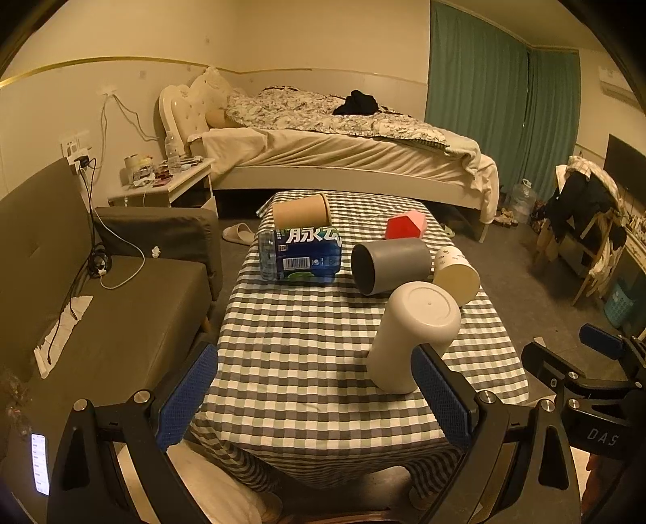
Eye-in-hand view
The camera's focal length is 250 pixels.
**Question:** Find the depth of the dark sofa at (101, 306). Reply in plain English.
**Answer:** The depth of the dark sofa at (101, 306) is 53.3 cm.

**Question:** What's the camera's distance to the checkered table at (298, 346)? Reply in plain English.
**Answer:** Relative to the camera, the checkered table at (298, 346) sits at a depth of 26.5 cm.

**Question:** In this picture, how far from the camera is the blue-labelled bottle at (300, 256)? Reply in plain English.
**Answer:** The depth of the blue-labelled bottle at (300, 256) is 31.9 cm.

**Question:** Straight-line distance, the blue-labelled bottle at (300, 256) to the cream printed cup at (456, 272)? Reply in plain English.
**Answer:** The segment joining the blue-labelled bottle at (300, 256) and the cream printed cup at (456, 272) has a length of 20.9 cm.

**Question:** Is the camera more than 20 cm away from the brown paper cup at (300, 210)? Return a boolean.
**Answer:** True

